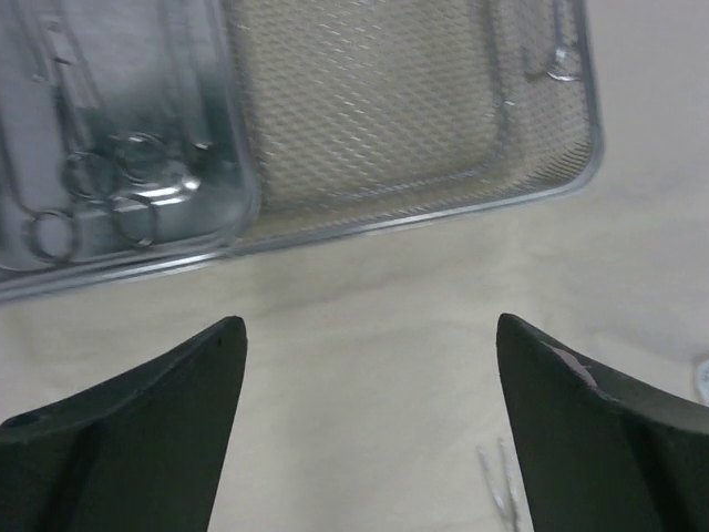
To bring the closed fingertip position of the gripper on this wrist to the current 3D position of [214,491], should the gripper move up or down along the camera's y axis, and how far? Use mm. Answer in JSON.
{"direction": "down", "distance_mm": 38}

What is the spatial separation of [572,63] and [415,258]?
13.4cm

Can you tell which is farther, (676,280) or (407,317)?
(676,280)

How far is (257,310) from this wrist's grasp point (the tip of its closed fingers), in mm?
148

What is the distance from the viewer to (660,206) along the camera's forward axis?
31.4 cm

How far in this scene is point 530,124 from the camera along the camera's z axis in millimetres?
281

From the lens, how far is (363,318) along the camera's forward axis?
0.292m

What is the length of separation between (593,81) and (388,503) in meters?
0.272

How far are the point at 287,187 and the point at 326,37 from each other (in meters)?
0.090

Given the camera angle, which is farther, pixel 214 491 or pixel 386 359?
pixel 386 359

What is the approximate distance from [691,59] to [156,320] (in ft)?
1.250

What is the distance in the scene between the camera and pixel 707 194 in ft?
1.043

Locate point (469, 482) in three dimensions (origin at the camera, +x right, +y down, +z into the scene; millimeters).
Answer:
(75, 142, 309)

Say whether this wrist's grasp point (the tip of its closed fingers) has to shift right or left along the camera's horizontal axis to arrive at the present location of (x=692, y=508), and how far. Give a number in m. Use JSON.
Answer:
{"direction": "right", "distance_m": 0.037}

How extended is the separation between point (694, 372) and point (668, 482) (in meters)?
0.335

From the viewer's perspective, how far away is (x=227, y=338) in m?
0.132

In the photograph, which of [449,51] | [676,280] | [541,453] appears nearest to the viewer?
[541,453]

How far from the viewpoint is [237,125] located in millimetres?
274

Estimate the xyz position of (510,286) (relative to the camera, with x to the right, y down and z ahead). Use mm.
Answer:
(100, 13, 303)

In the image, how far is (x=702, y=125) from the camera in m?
0.314

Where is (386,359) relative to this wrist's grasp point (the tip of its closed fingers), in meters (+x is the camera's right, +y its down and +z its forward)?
(0.015, 0.039, 0.146)

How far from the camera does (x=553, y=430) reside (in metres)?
0.101

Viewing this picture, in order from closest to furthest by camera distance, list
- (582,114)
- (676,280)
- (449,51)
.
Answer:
(582,114)
(449,51)
(676,280)

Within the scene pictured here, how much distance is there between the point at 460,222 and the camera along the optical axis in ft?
0.970

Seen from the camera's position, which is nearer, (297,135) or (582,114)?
(582,114)

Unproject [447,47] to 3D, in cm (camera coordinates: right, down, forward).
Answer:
(5.6, -13.2, 28.7)

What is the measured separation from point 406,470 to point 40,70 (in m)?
0.309
